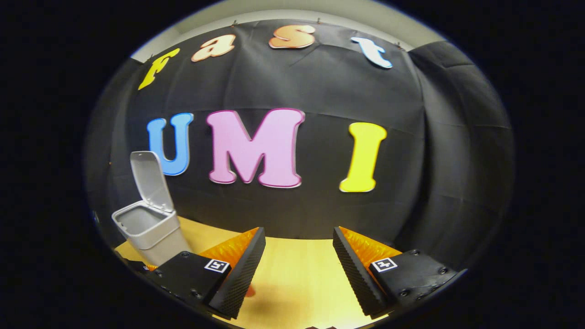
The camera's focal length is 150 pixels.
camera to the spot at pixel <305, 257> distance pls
Roughly 46.4 centimetres.
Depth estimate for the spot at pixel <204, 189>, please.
I'd say 52.1 centimetres.
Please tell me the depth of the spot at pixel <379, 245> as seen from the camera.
About 9.1 centimetres from the camera.
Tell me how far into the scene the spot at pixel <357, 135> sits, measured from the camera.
It's roughly 48.9 centimetres from the lens.
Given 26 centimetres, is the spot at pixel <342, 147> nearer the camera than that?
nope
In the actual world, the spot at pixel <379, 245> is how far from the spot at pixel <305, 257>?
roughly 49.1 centimetres
